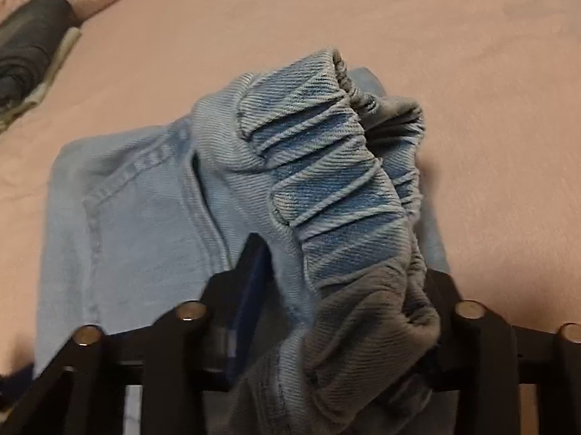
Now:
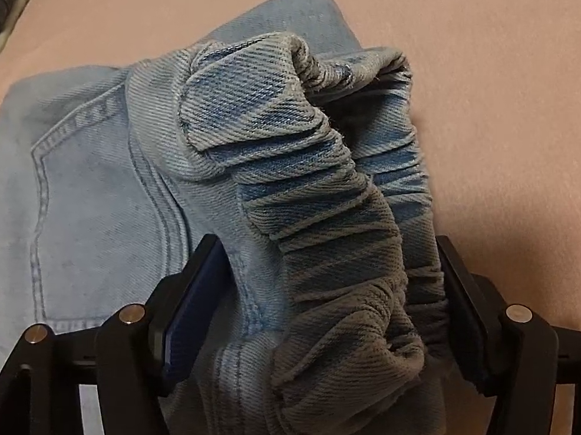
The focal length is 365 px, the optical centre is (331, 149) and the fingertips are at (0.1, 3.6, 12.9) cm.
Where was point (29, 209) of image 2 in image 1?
[83, 258]
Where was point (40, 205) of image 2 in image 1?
[93, 253]
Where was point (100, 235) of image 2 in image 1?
[150, 271]
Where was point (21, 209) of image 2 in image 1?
[77, 258]
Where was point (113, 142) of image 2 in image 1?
[166, 181]
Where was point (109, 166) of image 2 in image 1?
[161, 202]
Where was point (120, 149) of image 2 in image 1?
[172, 186]
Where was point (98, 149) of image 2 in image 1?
[152, 188]
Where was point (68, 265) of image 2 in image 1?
[122, 304]
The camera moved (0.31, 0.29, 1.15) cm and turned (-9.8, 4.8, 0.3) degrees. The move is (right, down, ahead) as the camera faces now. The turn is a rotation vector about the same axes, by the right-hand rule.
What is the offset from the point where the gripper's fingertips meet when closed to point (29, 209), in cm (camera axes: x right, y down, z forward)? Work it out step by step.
Match in image 1: (83, 258)
Lens distortion: too large to triangulate
Depth ≈ 15.1 cm
Right of the camera ≈ -17.1 cm
Down from the camera ≈ 3.4 cm
From the fingertips = (right, down, depth) − fingertips = (-17.1, 3.4, 15.1) − (0.1, 3.6, 12.9) = (-17.2, -0.2, 2.2) cm
Between the fingers? no
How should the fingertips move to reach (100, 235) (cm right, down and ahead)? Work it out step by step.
Match in image 1: (150, 271)
Lens distortion: too large to triangulate
Depth ≈ 13.5 cm
Right of the camera ≈ -10.2 cm
Down from the camera ≈ 3.8 cm
From the fingertips = (right, down, depth) − fingertips = (-10.2, 3.8, 13.5) − (0.1, 3.6, 12.9) = (-10.3, 0.2, 0.6) cm
Between the fingers? no
